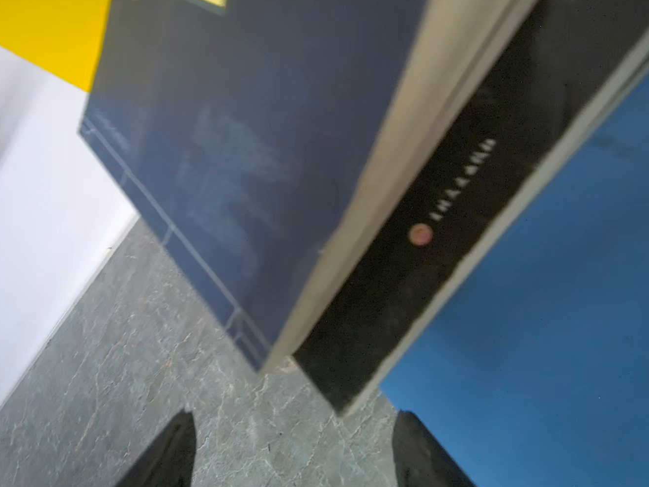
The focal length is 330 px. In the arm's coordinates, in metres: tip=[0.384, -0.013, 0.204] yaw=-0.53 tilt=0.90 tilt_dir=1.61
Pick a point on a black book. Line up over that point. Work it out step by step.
Black book: pixel (613, 10)
Spot straight below the gripper: (351, 405)
Error right in the picture: about 0.089 m
Error up in the picture: about 0.096 m
Picture right, in the arm's axes = (cos(yaw), sin(yaw)) = (cos(-0.53), sin(-0.53)) = (0.863, -0.506)
Picture up, in the arm's axes = (-sin(yaw), cos(yaw)) = (0.506, 0.863)
Move = error right * picture right + error up * picture up = 0.089 * (0.863, -0.506) + 0.096 * (0.506, 0.863) = (0.125, 0.038) m
New position = tip + move = (0.384, -0.013) + (0.125, 0.038) = (0.509, 0.025) m
Distance to move = sqrt(0.125^2 + 0.038^2) = 0.131 m
Already lined up (within 0.02 m)? 0.131 >= 0.02, so no
